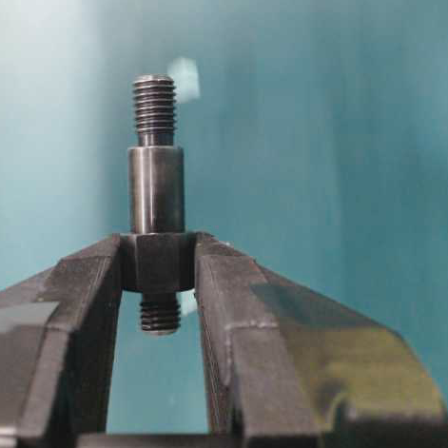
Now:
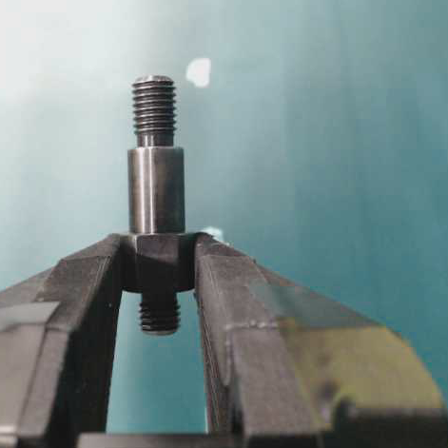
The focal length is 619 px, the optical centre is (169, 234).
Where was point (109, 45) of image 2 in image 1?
out of view
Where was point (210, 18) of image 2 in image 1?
out of view
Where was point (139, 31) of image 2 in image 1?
out of view
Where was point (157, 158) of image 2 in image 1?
moved
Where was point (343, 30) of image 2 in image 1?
out of view
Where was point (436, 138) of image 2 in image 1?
out of view
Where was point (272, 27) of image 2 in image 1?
out of view
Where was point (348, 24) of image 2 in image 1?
out of view
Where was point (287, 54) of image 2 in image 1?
out of view
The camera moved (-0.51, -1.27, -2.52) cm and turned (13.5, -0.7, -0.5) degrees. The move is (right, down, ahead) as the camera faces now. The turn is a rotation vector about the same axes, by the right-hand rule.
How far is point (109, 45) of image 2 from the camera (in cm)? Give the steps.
In image 1: out of view, so can't triangulate
Depth by eye ≈ 30.3 cm
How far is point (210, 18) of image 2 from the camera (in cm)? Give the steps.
In image 1: out of view, so can't triangulate
Depth by eye ≈ 30.0 cm
